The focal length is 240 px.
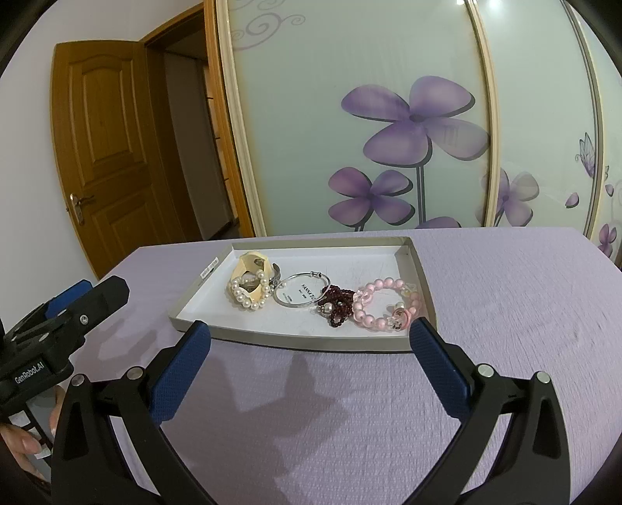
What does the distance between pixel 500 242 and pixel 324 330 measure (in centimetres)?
34.9

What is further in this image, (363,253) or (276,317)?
(363,253)

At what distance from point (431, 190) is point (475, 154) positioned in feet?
0.667

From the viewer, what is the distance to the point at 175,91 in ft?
4.923

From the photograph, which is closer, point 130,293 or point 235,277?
point 235,277

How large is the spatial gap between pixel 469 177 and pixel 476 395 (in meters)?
0.791

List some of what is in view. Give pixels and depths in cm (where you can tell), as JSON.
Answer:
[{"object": "dark red bead bracelet", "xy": [336, 305]}, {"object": "shallow white tray", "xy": [362, 268], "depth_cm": 32.8}, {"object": "pink bead bracelet", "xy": [385, 305]}, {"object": "pearl bracelet", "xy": [251, 286]}, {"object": "tag", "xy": [302, 295], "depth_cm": 29.6}]

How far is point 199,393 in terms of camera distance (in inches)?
7.16

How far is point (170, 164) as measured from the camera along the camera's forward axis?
1522 millimetres

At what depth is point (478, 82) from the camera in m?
0.458

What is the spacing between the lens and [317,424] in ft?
0.497

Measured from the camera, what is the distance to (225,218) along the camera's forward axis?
258.3 cm

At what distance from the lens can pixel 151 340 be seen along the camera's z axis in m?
0.248

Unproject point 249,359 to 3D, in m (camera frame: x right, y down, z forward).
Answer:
(-0.061, 0.108, 0.219)

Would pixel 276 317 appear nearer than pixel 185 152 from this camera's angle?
Yes

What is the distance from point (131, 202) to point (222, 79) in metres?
1.048

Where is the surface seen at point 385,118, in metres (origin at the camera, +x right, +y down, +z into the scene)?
(0.217, -0.387, 0.594)

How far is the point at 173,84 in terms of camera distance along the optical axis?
144.4 centimetres
